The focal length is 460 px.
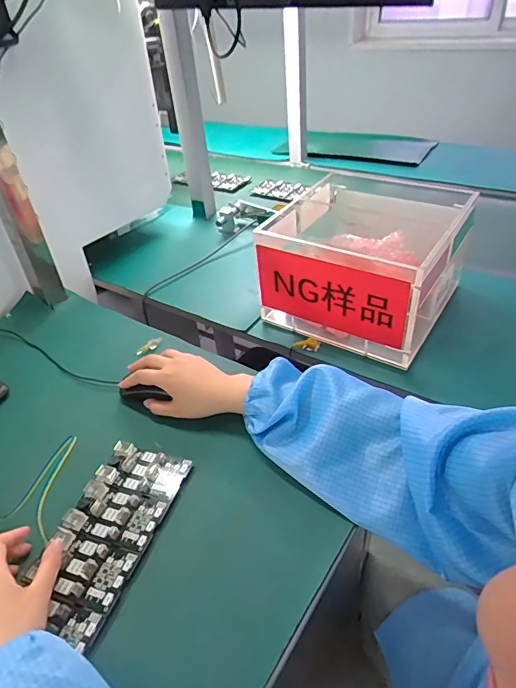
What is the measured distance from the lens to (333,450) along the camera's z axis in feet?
1.558

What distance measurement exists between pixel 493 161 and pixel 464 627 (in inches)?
39.42

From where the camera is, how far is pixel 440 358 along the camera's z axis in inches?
26.71

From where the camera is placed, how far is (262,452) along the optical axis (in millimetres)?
515

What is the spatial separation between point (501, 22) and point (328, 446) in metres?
2.017

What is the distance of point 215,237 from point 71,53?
417mm

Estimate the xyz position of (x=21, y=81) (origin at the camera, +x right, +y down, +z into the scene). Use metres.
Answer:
(-0.372, -0.413, 0.716)

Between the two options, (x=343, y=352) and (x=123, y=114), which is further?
(x=123, y=114)

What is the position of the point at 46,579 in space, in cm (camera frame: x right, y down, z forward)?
(-18.9, 21.1, 40.7)

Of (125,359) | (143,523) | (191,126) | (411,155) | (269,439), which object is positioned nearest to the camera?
(143,523)

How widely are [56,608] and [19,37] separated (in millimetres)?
754

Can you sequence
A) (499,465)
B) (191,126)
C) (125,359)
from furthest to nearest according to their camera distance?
(191,126) → (125,359) → (499,465)

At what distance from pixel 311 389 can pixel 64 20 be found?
656mm

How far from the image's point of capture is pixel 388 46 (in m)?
2.091

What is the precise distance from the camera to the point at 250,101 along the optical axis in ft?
5.114

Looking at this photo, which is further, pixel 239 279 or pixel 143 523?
pixel 239 279

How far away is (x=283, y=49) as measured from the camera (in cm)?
123.2

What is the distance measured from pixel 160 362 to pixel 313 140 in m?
1.058

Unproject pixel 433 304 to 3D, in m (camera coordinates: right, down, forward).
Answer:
(0.270, -0.061, 0.701)

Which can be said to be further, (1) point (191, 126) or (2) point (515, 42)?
(2) point (515, 42)

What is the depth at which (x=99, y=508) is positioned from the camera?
1.583ft

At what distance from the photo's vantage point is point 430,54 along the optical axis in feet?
6.607

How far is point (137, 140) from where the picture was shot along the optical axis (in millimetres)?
912
